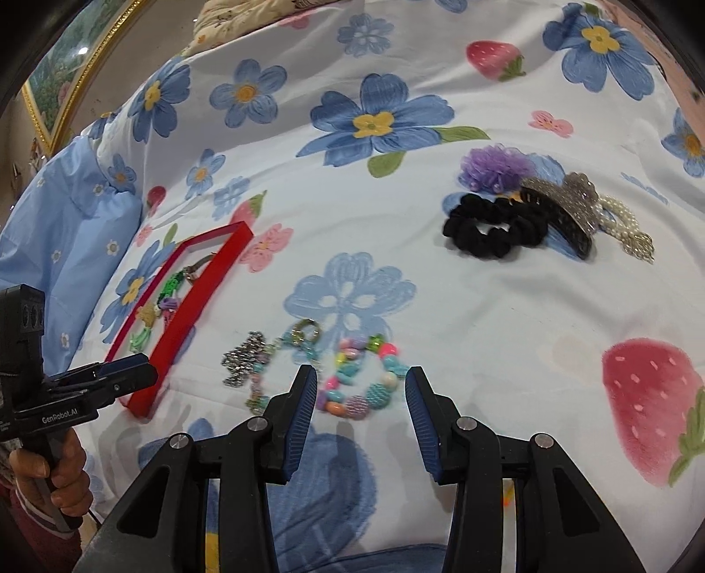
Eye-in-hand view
Is the spot at pixel (373, 327) farther from the camera than the spot at pixel (383, 454)? Reply YES or NO.
Answer:
YES
need distance the flowered bedspread at (506, 308) to the black scrunchie at (493, 232)
Answer:
5.8 cm
Would you say the flowered bedspread at (506, 308) is behind the purple puff at (493, 165), depth-wise, from the camera's view? Reply YES or NO.
Answer:
NO
Between the purple puff at (493, 165) and the spot at pixel (334, 267), what's the distance?
Answer:
18.9 cm
Which is closest to the camera between the spot at pixel (309, 466) and the black scrunchie at (493, 232)?
Answer:
the spot at pixel (309, 466)
How much distance separates the camera from the spot at pixel (448, 129)?
Answer:
33.6 cm
